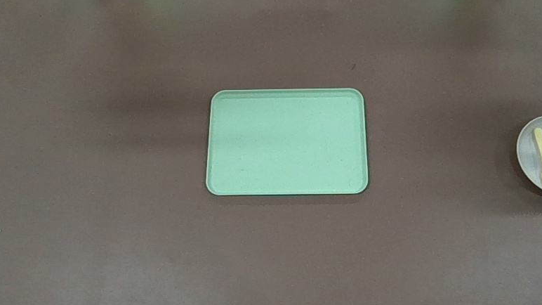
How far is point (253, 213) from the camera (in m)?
1.076
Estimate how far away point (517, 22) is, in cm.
124.7
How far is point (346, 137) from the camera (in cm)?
113.4
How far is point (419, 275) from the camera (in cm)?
101.8
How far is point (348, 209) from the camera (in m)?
1.070
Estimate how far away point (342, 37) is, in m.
1.235
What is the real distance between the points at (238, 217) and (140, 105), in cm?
39.0
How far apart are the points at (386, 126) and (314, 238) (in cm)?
32.6
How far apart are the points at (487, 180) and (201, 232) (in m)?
0.676
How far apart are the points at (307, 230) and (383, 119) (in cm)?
33.1
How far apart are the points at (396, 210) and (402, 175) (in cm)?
8.7
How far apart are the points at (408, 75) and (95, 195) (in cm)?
82.5
